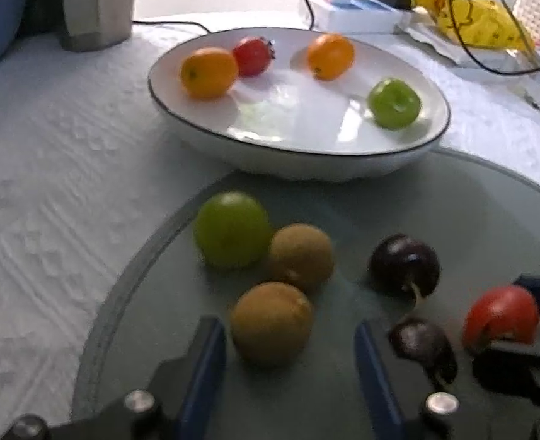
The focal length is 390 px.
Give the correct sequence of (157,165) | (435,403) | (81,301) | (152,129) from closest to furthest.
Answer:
(435,403)
(81,301)
(157,165)
(152,129)

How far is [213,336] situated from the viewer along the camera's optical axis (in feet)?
0.353

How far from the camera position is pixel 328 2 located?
0.358 meters

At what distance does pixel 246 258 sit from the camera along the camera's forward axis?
0.457 ft

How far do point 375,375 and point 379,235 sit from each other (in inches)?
3.48

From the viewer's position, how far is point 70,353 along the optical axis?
118mm

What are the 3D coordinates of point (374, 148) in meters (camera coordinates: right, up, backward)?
(0.058, 0.040, -0.207)

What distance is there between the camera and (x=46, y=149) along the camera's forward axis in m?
0.193

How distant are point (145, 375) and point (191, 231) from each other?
0.065 metres

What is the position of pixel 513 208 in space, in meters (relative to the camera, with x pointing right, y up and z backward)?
(0.143, 0.008, -0.196)

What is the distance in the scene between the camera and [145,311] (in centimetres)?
13.3

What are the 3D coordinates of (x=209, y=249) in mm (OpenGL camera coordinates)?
(-22, -11, -138)

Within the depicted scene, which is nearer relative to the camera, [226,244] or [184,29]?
[226,244]

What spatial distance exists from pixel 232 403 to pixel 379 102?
0.176 meters

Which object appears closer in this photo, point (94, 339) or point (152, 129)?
point (94, 339)

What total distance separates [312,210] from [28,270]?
0.129 metres

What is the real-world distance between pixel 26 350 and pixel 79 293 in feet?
0.103

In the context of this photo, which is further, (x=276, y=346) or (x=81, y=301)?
(x=81, y=301)

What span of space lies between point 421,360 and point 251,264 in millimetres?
75

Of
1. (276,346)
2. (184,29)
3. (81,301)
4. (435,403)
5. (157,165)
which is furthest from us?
(184,29)

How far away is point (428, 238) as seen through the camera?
6.76 inches

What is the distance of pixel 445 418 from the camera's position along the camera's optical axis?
0.068 metres

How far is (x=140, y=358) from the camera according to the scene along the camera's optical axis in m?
0.120
